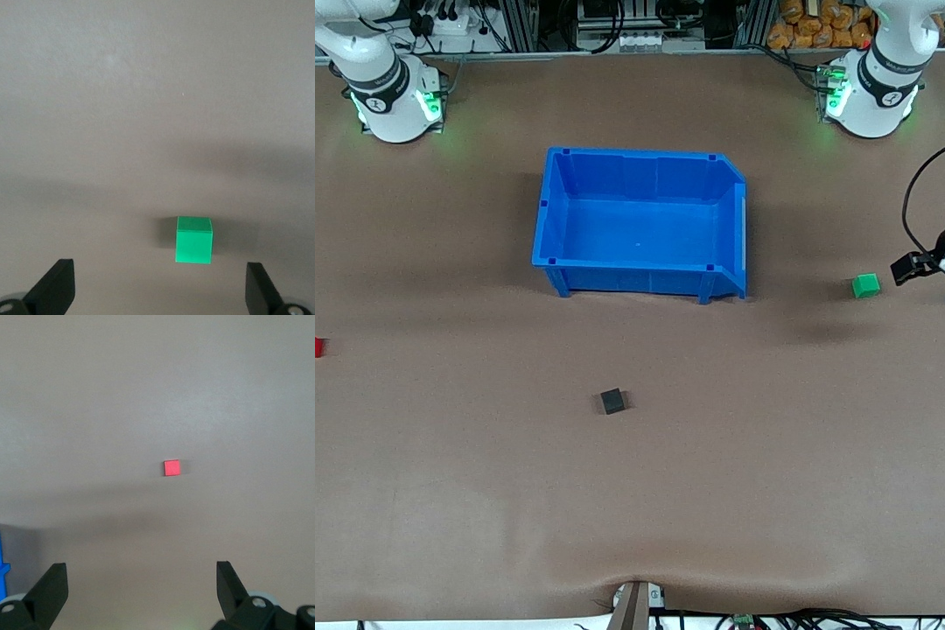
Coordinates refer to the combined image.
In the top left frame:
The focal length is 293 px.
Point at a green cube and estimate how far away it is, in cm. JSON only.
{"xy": [194, 240], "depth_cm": 26.9}
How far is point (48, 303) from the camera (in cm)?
12.2
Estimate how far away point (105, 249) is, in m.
0.315
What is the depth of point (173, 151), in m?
0.291
